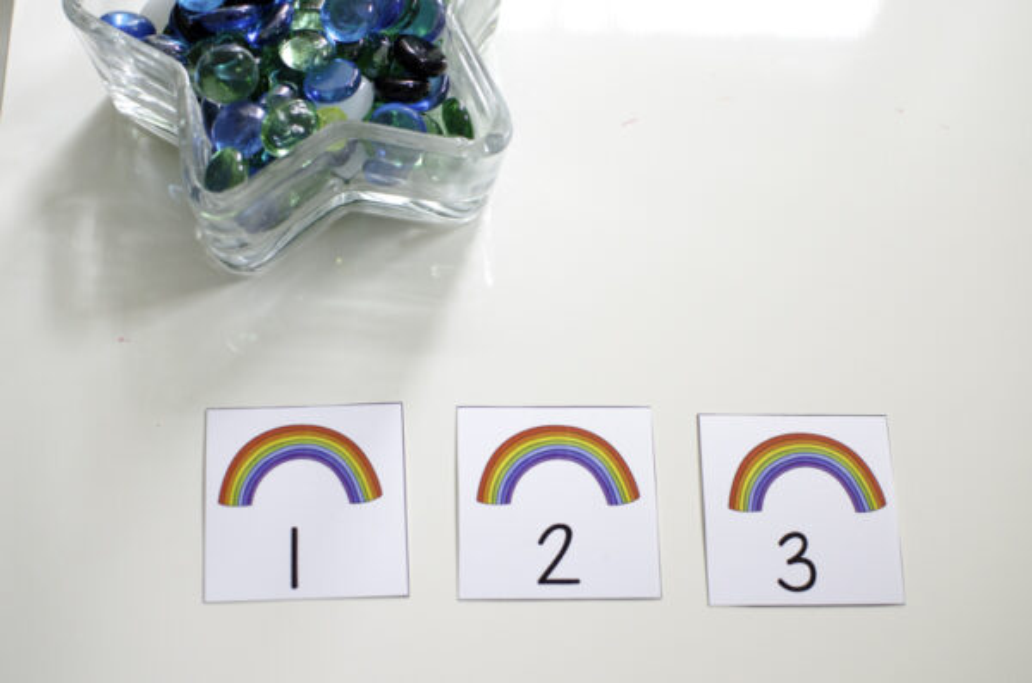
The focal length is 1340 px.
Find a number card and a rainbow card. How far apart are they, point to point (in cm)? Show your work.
Number card: at (305, 503), depth ≈ 35.5 cm
Rainbow card: at (798, 510), depth ≈ 36.5 cm
Gap in the image plane ≈ 13.3 cm
Depth gap = 36.5 − 35.5 = 1.0 cm
Straight-line distance = √(gap in the image plane² + depth gap²) = √(13.3² + 1.0²) = 13.3 cm
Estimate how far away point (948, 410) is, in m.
0.376
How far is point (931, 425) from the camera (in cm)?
37.4
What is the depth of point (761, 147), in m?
0.388
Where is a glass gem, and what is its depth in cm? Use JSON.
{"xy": [226, 74], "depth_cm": 33.6}
